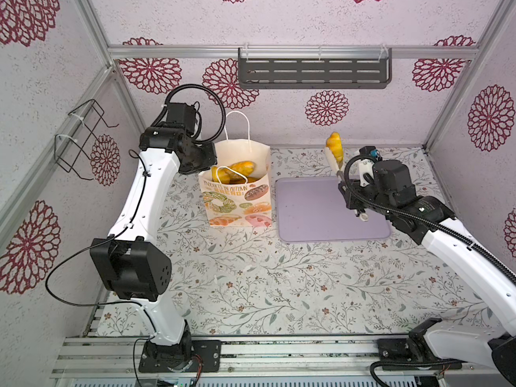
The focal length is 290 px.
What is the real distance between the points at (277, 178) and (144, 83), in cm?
59.1
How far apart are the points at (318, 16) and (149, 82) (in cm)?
61.9
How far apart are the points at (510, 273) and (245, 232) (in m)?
0.709
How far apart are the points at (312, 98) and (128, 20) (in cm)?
64.7
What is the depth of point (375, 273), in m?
0.902
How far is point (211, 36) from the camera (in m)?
0.922
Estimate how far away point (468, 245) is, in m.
0.478
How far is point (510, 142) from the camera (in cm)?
86.7
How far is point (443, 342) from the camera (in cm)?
60.7
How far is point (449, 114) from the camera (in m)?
1.125
